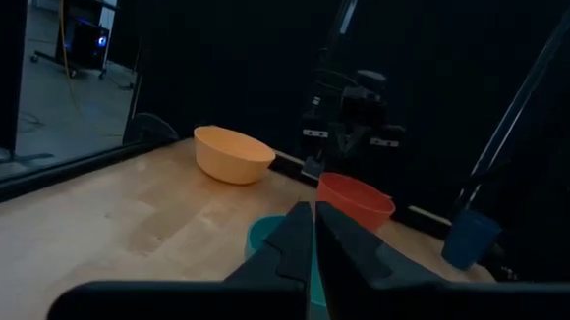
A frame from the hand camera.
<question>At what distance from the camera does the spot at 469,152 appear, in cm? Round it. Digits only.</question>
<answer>85</answer>
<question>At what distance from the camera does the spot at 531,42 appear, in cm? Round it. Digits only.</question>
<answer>77</answer>
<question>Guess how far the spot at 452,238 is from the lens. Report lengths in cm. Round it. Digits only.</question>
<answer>63</answer>
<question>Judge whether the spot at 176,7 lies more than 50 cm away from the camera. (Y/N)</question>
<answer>Y</answer>
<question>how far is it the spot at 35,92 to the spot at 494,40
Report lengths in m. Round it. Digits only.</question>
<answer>3.54</answer>
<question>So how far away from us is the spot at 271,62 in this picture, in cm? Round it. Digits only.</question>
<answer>89</answer>
